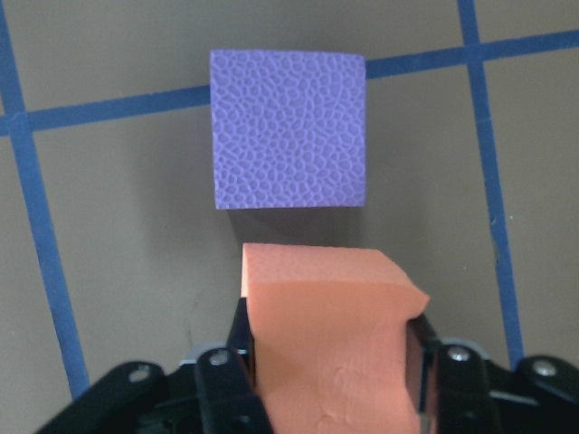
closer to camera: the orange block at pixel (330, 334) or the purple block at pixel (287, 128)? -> The orange block is nearer the lens.
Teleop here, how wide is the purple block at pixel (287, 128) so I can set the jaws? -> It's about 5.8 cm across.
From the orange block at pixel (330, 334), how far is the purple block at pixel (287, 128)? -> The distance is about 7.9 cm.
